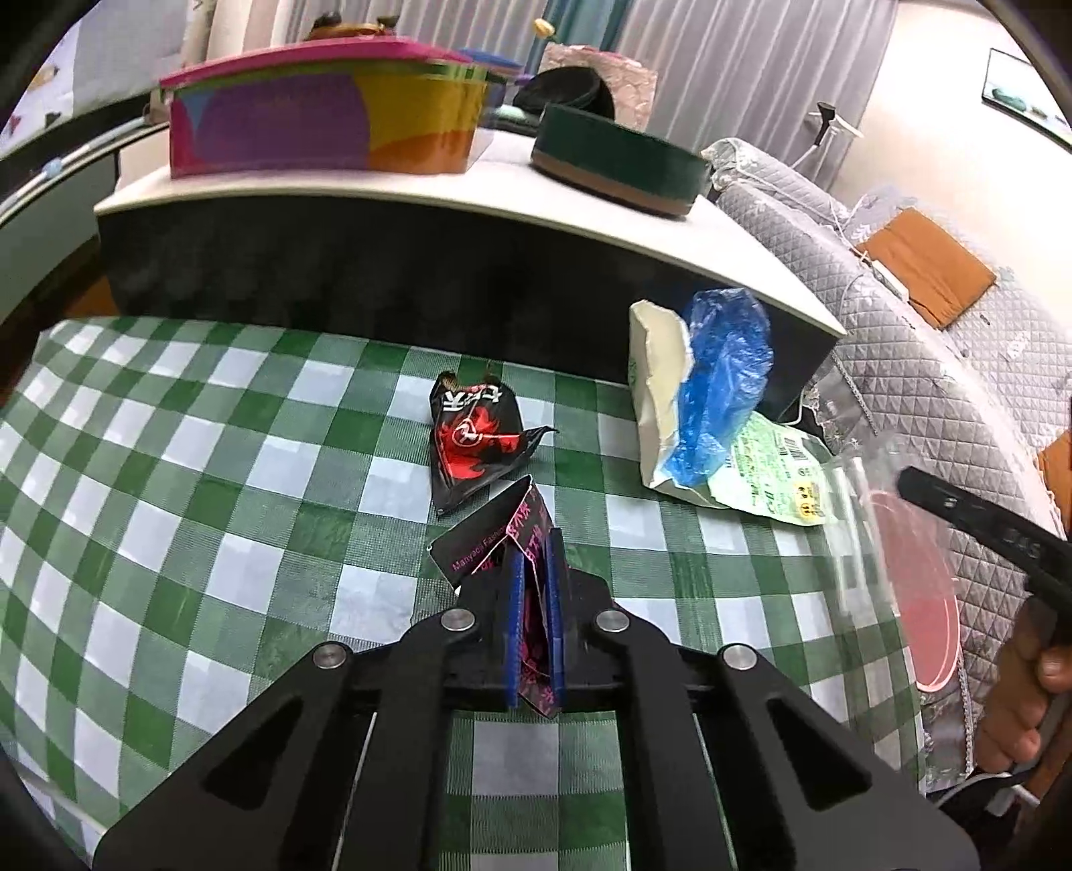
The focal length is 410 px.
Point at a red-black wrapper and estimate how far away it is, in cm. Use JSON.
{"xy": [478, 437], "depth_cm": 18.9}
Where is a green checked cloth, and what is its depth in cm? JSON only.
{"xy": [218, 497], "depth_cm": 15.0}
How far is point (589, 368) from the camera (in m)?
0.265
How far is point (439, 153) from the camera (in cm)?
19.8
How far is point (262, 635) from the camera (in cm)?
12.1
